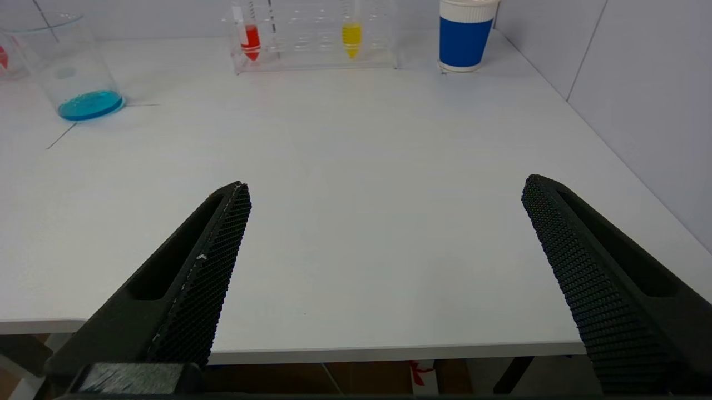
| farther item, pixel (x=553, y=27) vs pixel (x=361, y=261) | Pixel (x=553, y=27). |
| depth at pixel (x=445, y=168) | 0.342 m. |
| pixel (x=272, y=28)-pixel (x=411, y=119) closer to camera | Pixel (x=411, y=119). |
| depth of pixel (x=364, y=16) | 0.503 m. |
